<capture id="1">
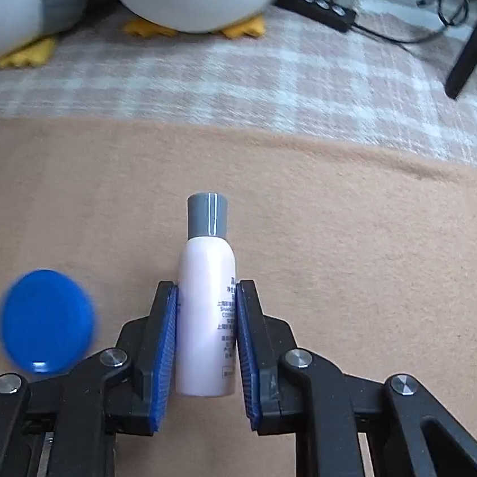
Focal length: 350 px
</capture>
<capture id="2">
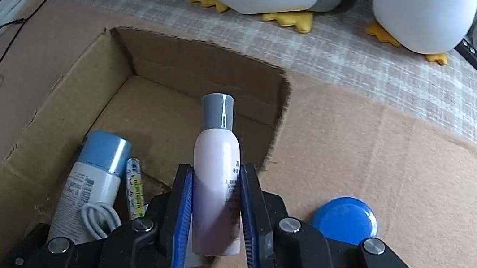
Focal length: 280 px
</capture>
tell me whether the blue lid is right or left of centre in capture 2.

Right.

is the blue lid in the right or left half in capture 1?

Left.

